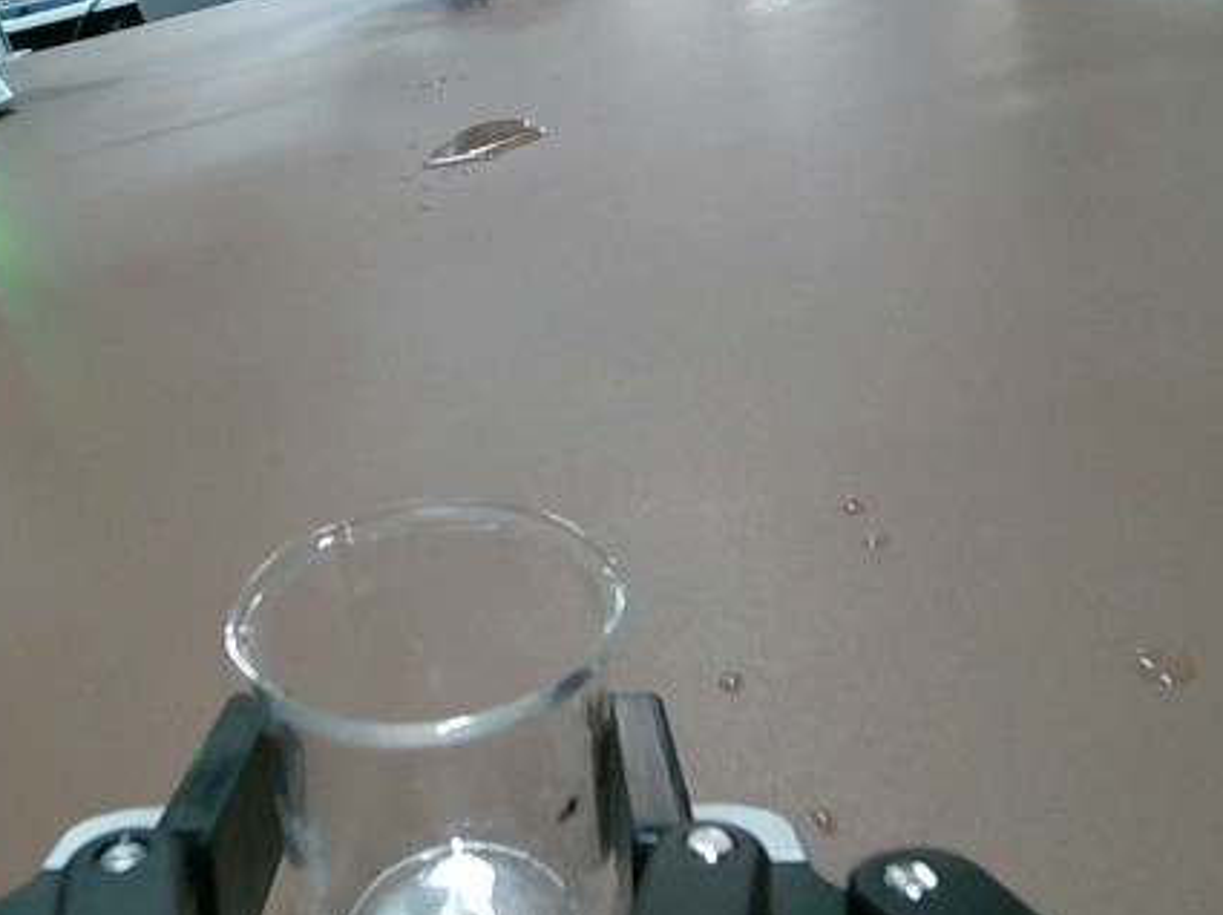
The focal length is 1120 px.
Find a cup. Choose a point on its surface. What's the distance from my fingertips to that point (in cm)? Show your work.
Where the fingertips would meet: at (449, 743), depth ≈ 16.4 cm
Cup: at (421, 648), depth ≈ 16.8 cm
Ahead = object depth - fingertip depth = 16.8 - 16.4 = 0.4 cm
Right of the fingertips ≈ -0.4 cm
Down from the fingertips ≈ -1.3 cm
Distance = sqrt(ahead^2 + right^2 + down^2) = sqrt(0.4^2 + (-0.4)^2 + (-1.3)^2) = 1.4 cm
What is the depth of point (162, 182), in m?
0.71
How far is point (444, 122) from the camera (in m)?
0.69
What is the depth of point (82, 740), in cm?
24.2
